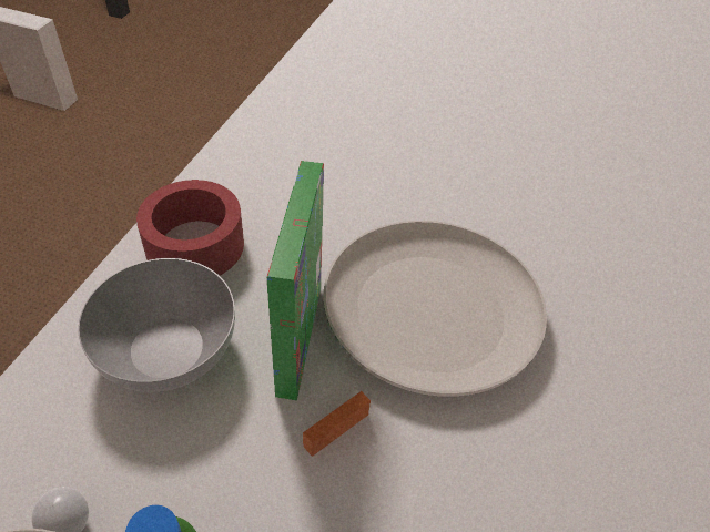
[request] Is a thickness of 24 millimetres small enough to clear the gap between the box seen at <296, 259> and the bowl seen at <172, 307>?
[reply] yes
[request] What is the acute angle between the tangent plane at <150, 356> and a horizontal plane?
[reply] about 0°
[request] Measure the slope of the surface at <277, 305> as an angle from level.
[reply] about 90°
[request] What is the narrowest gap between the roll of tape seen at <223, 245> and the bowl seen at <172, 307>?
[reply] about 15 millimetres
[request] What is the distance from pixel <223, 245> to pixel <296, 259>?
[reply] about 198 millimetres
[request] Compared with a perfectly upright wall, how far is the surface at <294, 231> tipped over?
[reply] about 90°
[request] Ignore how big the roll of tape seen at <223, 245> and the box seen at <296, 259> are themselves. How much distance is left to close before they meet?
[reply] about 77 millimetres
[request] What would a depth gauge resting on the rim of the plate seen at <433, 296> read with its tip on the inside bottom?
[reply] about 22 millimetres
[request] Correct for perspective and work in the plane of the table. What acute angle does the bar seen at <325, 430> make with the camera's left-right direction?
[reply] about 41°
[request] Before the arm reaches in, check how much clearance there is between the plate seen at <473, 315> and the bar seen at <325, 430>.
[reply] about 23 millimetres
